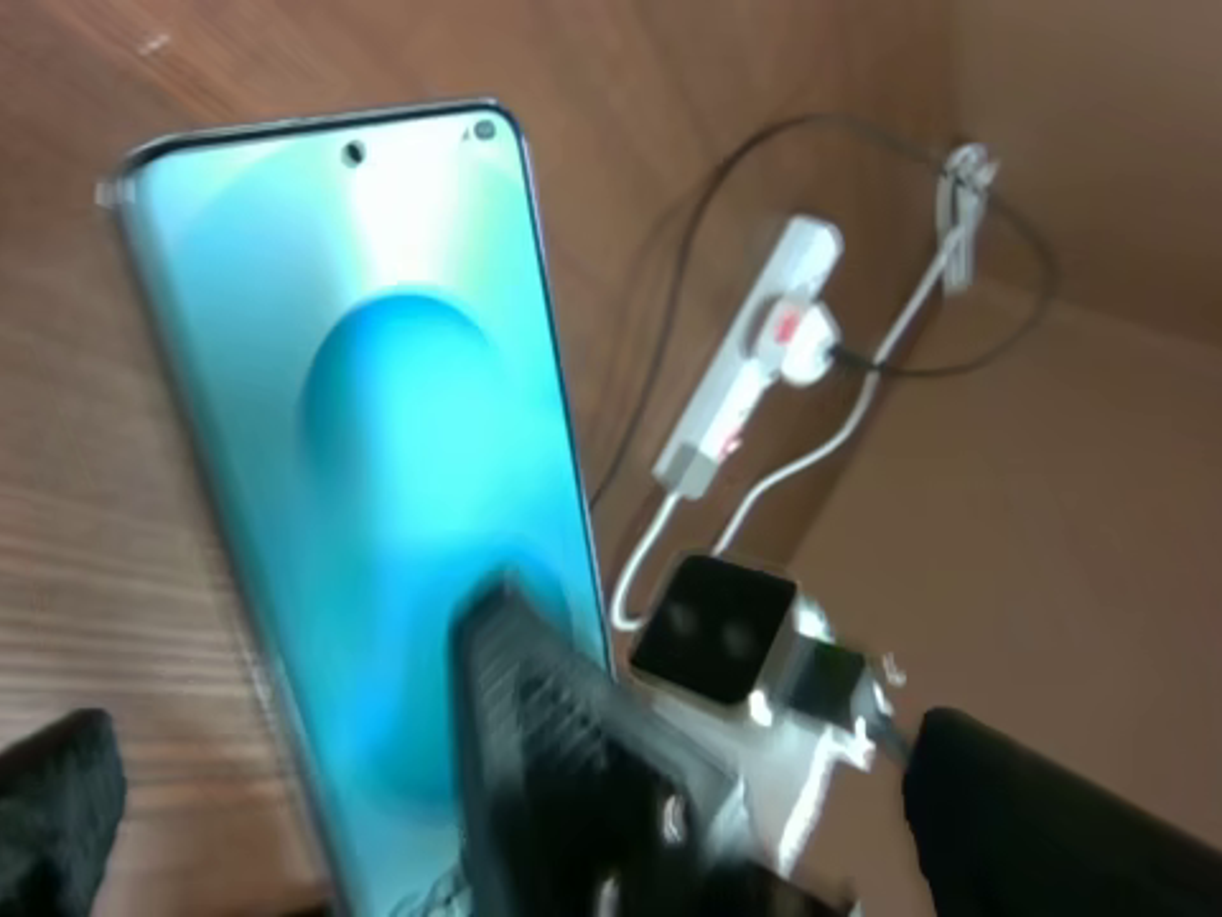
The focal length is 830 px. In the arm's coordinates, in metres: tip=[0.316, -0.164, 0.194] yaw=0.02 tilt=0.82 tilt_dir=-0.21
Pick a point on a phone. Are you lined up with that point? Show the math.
Phone: pixel (334, 233)
Spot straight below the gripper: (313, 581)
Error right in the picture: about 0.020 m
Error up in the picture: about 0.042 m
Picture right, in the arm's axes = (cos(yaw), sin(yaw)) = (cos(0.02), sin(0.02)) = (1.000, 0.020)
Picture up, in the arm's axes = (-sin(yaw), cos(yaw)) = (-0.020, 1.000)
Move = error right * picture right + error up * picture up = 0.020 * (1.000, 0.020) + 0.042 * (-0.020, 1.000) = (0.019, 0.042) m
Goal = tip + move = (0.316, -0.164) + (0.019, 0.042) = (0.335, -0.122) m
Length of the move = sqrt(0.019^2 + 0.042^2) = 0.046 m
Lined up (within 0.02 m)? 0.046 >= 0.02, so no
